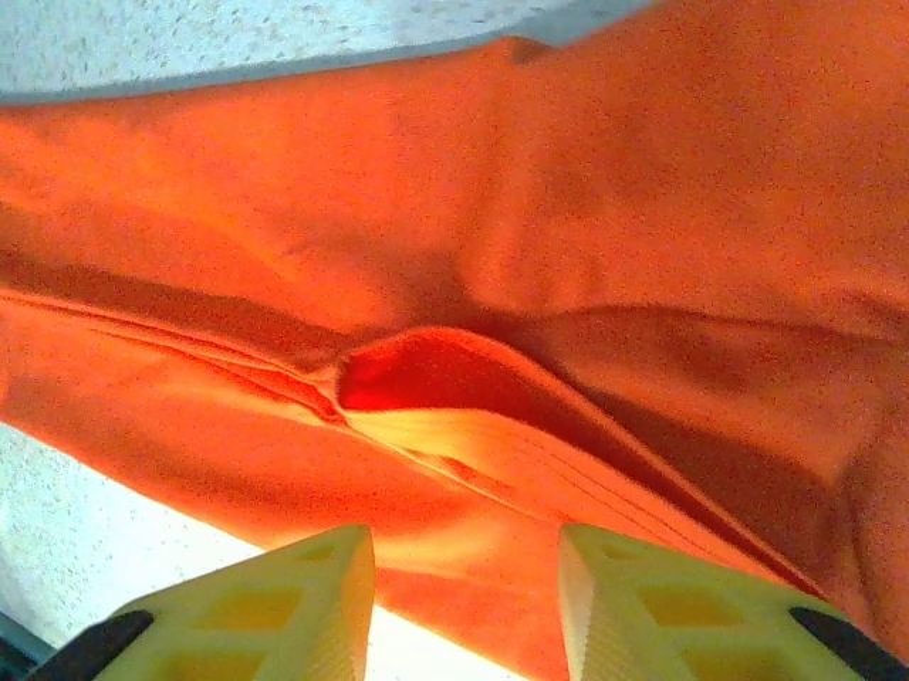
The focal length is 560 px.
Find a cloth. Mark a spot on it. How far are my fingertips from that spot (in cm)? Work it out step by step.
Where the fingertips would meet: at (464, 552), depth ≈ 9.3 cm
Cloth: at (469, 301), depth ≈ 19.2 cm
Forward = object depth − fingertip depth = 19.2 − 9.3 = 9.9 cm
Right of the fingertips ≈ 0.3 cm
Down from the fingertips ≈ -5.0 cm
Straight-line distance = √(forward² + right² + down²) = √(9.9² + 0.3² + (-5.0)²) = 11.1 cm
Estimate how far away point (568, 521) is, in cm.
18.6
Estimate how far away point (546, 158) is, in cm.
17.2
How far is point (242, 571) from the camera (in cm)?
7.3
